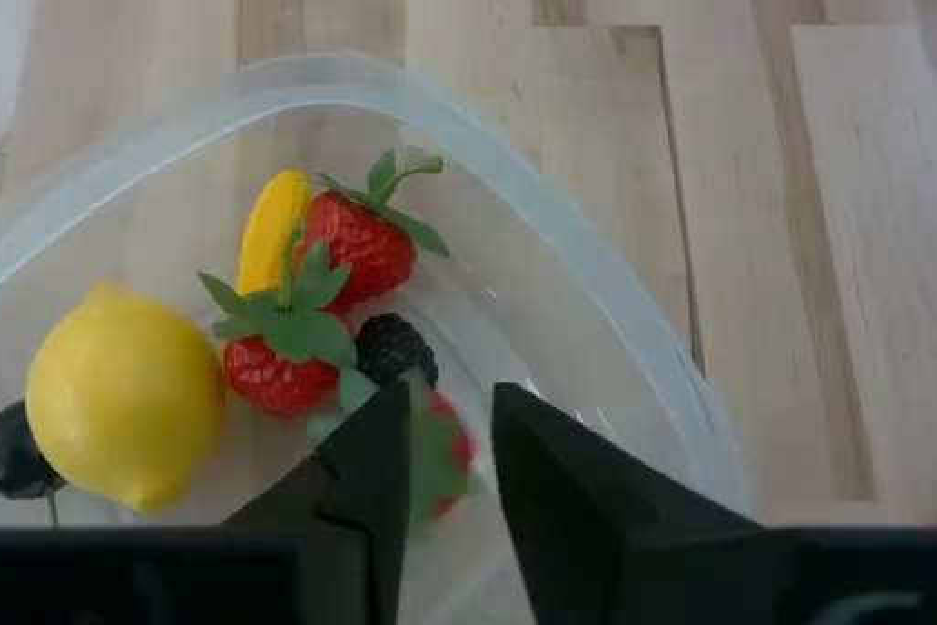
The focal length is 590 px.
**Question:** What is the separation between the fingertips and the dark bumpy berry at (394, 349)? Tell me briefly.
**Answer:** Looks like 1.7 in.

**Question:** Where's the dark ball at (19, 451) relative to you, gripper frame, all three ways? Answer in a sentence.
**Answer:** Travel 4.1 in to the left, 1.2 in down and 1.1 in forward.

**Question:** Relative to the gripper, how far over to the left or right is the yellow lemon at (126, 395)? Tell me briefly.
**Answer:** Roughly 2.7 in to the left.

